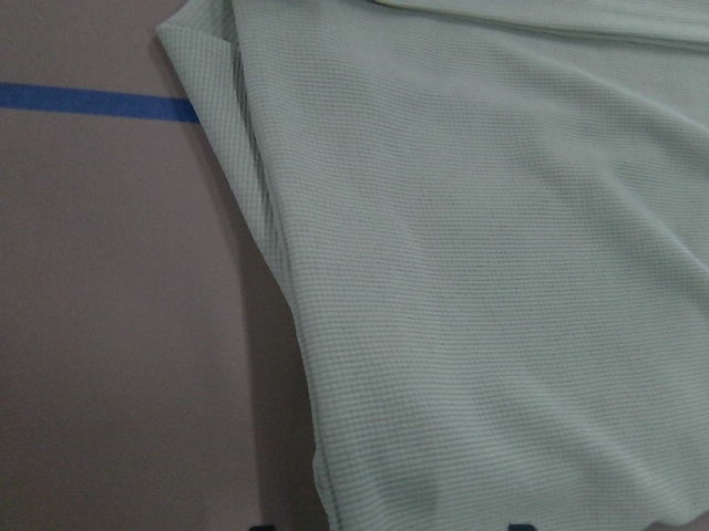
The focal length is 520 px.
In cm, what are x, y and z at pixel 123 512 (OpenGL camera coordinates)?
(-7.2, -7.6, -16.0)

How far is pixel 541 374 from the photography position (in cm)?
21.3

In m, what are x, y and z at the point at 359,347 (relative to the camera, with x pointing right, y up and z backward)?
(0.002, -0.028, -0.179)

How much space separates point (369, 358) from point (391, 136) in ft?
0.318

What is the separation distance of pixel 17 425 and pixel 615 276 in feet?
0.797

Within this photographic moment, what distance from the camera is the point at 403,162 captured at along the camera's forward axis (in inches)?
8.61

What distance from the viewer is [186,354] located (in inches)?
6.98

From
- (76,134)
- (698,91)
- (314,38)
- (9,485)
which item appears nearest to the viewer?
(9,485)

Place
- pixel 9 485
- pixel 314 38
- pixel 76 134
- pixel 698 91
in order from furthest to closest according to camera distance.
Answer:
1. pixel 698 91
2. pixel 314 38
3. pixel 76 134
4. pixel 9 485

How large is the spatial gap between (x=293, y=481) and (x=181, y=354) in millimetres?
58

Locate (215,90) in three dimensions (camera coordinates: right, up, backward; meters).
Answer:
(-0.054, 0.070, -0.201)

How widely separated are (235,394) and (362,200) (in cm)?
8.8

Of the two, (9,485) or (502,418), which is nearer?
(9,485)

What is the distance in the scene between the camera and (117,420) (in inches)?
6.54

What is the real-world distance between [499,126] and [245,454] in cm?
17.8

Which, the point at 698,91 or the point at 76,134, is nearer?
the point at 76,134

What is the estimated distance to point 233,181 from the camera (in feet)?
0.638

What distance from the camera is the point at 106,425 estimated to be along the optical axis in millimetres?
165

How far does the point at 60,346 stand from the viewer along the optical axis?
0.545 feet

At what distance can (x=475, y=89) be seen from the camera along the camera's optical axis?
0.241 m

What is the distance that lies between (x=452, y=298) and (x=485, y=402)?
0.043 m

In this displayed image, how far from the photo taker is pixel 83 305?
0.171 meters
